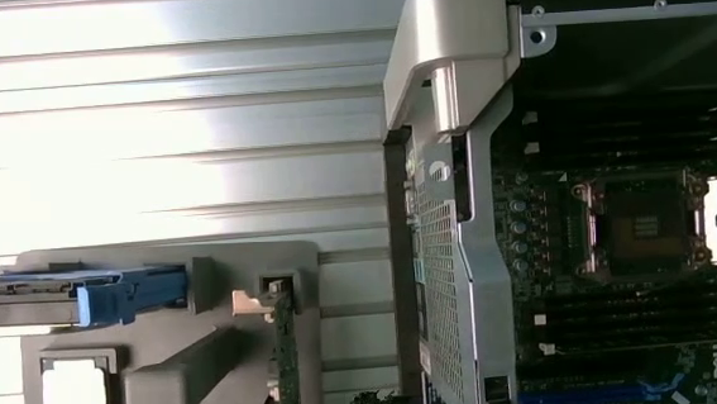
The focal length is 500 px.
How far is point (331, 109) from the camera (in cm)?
36.2
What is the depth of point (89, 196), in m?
0.365
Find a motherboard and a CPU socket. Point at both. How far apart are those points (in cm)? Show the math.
Motherboard: at (627, 195), depth ≈ 34.7 cm
CPU socket: at (645, 227), depth ≈ 34.8 cm
Offset across the image ≈ 2.6 cm
Depth offset = 34.8 − 34.7 = 0.1 cm
Total distance = √(offset across the image² + depth offset²) = √(2.6² + 0.1²) = 2.6 cm
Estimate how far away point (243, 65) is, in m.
0.360
